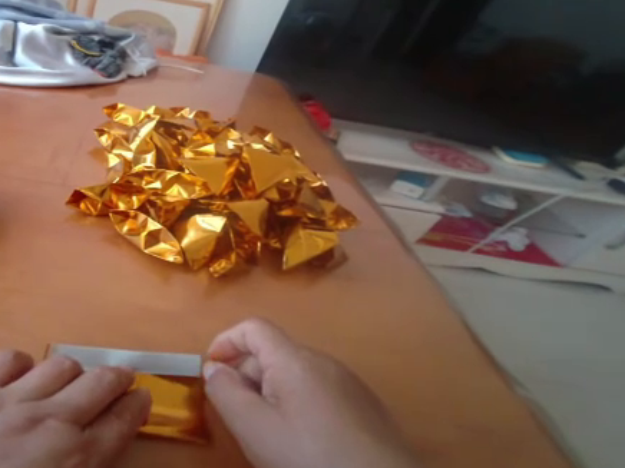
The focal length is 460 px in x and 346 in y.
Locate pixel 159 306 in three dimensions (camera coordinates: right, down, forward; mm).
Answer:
(-122, 81, 381)

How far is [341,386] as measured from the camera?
0.29m

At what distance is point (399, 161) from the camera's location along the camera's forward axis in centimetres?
156.9

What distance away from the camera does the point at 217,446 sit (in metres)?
0.32

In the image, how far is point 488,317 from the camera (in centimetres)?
229.5

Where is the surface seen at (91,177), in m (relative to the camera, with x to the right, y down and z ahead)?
(-0.244, -0.076, 0.479)

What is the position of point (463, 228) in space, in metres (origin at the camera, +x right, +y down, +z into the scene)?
(0.548, -0.062, 2.247)

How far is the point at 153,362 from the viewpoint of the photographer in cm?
32.2

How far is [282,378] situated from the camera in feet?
0.94

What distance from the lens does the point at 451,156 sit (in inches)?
68.10

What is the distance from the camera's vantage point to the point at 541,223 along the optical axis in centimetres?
214.2

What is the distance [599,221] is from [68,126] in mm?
1993

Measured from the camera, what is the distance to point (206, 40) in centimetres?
136.0
